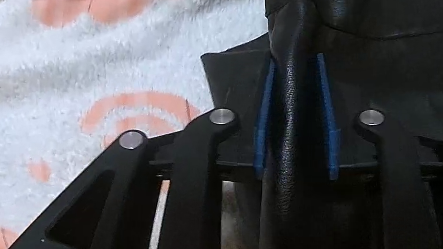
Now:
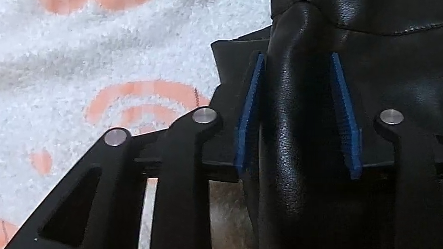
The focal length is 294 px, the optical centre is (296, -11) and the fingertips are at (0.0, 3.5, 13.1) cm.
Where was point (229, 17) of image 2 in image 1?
[218, 30]
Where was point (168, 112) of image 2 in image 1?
[160, 123]
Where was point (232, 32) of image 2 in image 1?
[221, 45]
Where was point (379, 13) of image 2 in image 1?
[367, 18]
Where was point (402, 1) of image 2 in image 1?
[388, 7]
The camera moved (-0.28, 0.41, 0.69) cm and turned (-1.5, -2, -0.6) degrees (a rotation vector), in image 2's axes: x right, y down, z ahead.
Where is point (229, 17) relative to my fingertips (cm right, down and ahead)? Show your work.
Match in image 1: (218, 30)
Lens distortion: small
With the camera's turn undone = (218, 30) rotated by (1.5, 2, 0.6) degrees = (229, 21)
Shift in y = 21 - 17 = 4 px, too small to triangulate
Estimated depth: about 18.7 cm
Right of the camera = (x - centre x) * depth / focal length = (229 - 296) * 18.7 / 294 = -4.3 cm
Down from the camera = (y - centre y) * depth / focal length = (17 - (-11)) * 18.7 / 294 = 1.8 cm
From the fingertips = (right, down, depth) - fingertips = (-4.3, 1.8, 18.7) - (0.0, 3.5, 13.1) = (-4.3, -1.7, 5.6) cm
Is that point where the fingertips would close? no
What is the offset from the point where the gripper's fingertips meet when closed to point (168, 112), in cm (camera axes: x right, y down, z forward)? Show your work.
Match in image 1: (160, 123)
Lens distortion: too large to triangulate
Estimated depth: about 13.6 cm
Right of the camera: about -6.9 cm
Down from the camera: about 6.6 cm
From the fingertips = (right, down, depth) - fingertips = (-6.9, 6.6, 13.6) - (0.0, 3.5, 13.1) = (-6.9, 3.1, 0.5) cm
Is that point where the fingertips would close? no
